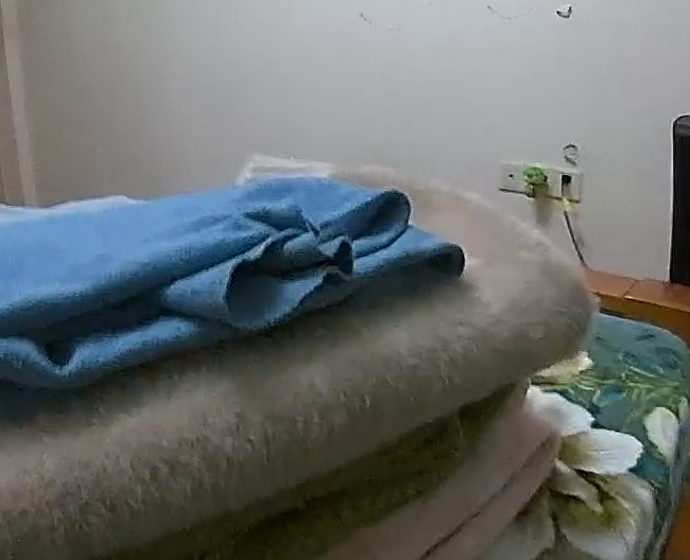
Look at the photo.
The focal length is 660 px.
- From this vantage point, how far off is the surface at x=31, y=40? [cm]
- Approximately 320.8 cm.
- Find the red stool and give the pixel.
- Not in the image.
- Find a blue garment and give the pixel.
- x=130, y=294
